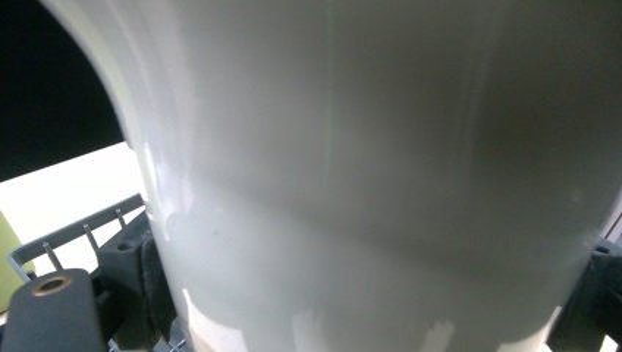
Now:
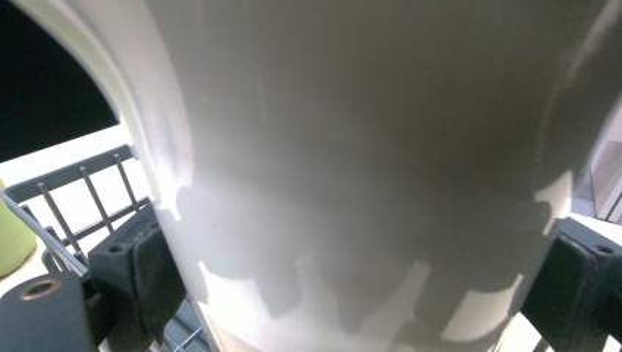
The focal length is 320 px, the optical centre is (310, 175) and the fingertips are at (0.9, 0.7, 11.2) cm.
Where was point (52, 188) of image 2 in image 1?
[55, 246]
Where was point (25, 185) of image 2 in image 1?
[31, 246]
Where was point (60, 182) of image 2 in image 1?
[64, 240]
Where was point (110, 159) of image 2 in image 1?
[112, 214]
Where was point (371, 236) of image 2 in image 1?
out of view
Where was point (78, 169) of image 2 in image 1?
[81, 227]
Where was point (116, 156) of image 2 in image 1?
[118, 211]
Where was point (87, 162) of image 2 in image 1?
[90, 219]
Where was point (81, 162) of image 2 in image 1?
[84, 219]
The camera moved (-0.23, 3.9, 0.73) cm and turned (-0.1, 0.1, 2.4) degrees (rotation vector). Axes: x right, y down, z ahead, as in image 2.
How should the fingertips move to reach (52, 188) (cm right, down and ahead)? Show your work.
Same point in image 1: (55, 246)
Lens distortion: small
Without the rotation = (55, 246) rotated by (0.1, -0.1, -2.4) degrees = (57, 256)
Disparity in y = 256 - 188 = 68 px
Pixels from centre = 256 - 175 = 81 px
Depth = (focal length * move down - pixels from centre * move ahead) / disparity = (320 * 3.9 - 81 * 0.73) / 68 = (1248 - 59.13) / 68 = 1188.87 / 68 = 17.5 cm
Right of the camera: about -14.3 cm
Down from the camera: about 0.7 cm
Offset = (right, down, depth) - fingertips = (-14.3, 0.7, 17.5) - (0.9, 0.7, 11.2) = (-15.2, 0.0, 6.3) cm
Between the fingers? no
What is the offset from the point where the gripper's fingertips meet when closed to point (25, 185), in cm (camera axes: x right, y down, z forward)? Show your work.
Same point in image 1: (31, 246)
Lens distortion: small
Without the rotation = (31, 246) rotated by (0.1, -0.1, -2.4) degrees = (33, 257)
Disparity in y = 257 - 185 = 72 px
Pixels from centre = 257 - 175 = 82 px
Depth = (focal length * move down - pixels from centre * move ahead) / disparity = (320 * 3.9 - 82 * 0.73) / 72 = (1248 - 59.86) / 72 = 1188.14 / 72 = 16.5 cm
Right of the camera = (x - centre x) * depth / focal length = (25 - 310) * 16.5 / 320 = -14.7 cm
Down from the camera = (y - centre y) * depth / focal length = (185 - 175) * 16.5 / 320 = 0.5 cm
Offset = (right, down, depth) - fingertips = (-14.7, 0.5, 16.5) - (0.9, 0.7, 11.2) = (-15.6, -0.2, 5.3) cm
Between the fingers? no
